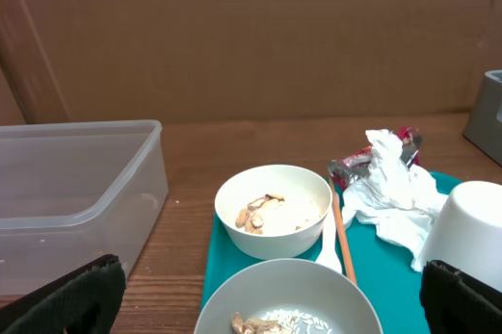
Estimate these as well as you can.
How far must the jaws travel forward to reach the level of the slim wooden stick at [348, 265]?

147 mm or so.

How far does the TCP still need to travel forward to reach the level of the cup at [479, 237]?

That'd be 112 mm.

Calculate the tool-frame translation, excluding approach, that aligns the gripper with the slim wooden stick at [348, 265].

It's 70 mm right and 141 mm down.

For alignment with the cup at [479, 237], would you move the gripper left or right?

Right for the cup at [479, 237].

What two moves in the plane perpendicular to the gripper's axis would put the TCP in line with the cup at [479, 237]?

Go 154 mm right and 80 mm down.

